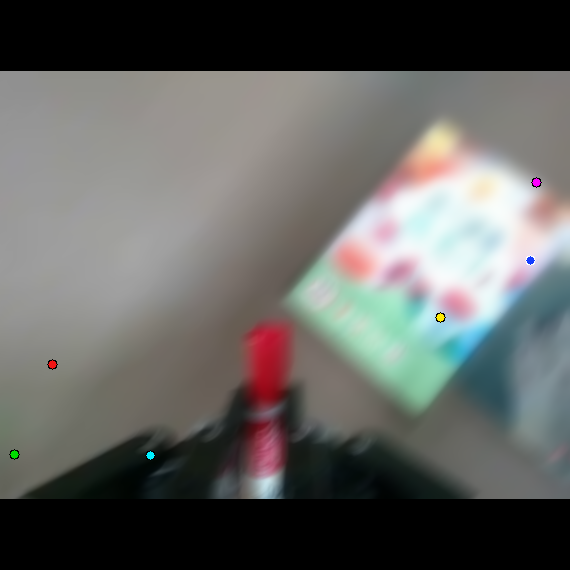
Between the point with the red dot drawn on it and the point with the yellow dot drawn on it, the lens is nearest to the point with the yellow dot drawn on it.
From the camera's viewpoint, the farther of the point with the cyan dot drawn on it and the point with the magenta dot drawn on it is the point with the magenta dot drawn on it.
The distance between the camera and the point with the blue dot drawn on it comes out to 339 mm.
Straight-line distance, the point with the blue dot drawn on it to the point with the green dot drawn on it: 599 mm.
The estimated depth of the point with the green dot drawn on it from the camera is 411 mm.
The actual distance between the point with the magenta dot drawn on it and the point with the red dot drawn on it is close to 566 mm.
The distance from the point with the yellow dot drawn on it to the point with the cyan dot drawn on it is 312 mm.
